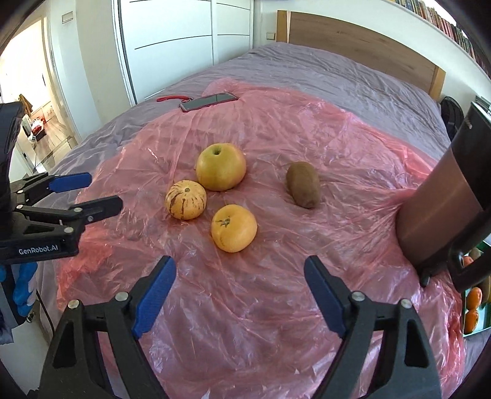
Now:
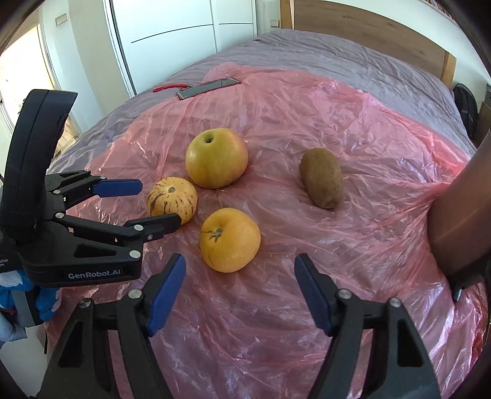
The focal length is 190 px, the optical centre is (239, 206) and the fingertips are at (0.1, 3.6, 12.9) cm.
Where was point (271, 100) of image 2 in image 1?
[265, 118]
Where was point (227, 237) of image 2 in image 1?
[233, 225]
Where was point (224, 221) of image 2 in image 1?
[230, 213]
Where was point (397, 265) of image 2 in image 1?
[364, 251]
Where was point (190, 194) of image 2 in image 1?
[202, 194]
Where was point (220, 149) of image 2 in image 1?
[226, 160]
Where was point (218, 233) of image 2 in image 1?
[227, 222]
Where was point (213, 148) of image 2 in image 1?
[220, 159]
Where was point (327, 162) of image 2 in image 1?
[308, 173]
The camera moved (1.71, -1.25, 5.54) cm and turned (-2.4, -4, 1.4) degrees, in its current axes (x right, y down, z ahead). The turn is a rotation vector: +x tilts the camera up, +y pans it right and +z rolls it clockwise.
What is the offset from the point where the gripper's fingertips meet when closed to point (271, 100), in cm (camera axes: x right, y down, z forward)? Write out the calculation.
In image 1: (265, 118)
Lens distortion: too large to triangulate
Depth by eye: about 27.8 cm
Right of the camera: about 5.3 cm
Down from the camera: about -17.8 cm
Offset = (right, down, depth) - fingertips = (5.3, -17.8, 27.8) - (0.1, 3.6, 12.9) = (5.2, -21.4, 14.9) cm
Between the fingers? no
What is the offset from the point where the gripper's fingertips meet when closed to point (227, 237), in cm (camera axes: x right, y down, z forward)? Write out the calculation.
In image 1: (233, 225)
Lens distortion: small
Corrected for the turn = (233, 225) rotated by (2.4, 4, -1.4) degrees = (247, 217)
Shift in x = 247 - 227 = 20 px
Pixels from centre = 247 - 239 = 8 px
Depth = (focal length * move right - pixels from centre * move ahead) / shift = (190 * 1.71 - 8 * 5.54) / 20 = (324.9 - 44.32) / 20 = 280.58 / 20 = 14.0 cm
Right of the camera = (x - centre x) * depth / focal length = (227 - 239) * 14.0 / 190 = -0.9 cm
Down from the camera = (y - centre y) * depth / focal length = (237 - 206) * 14.0 / 190 = 2.3 cm
Offset = (right, down, depth) - fingertips = (-0.9, 2.3, 14.0) - (0.1, 3.6, 12.9) = (-1.0, -1.3, 1.1) cm
Between the fingers? maybe
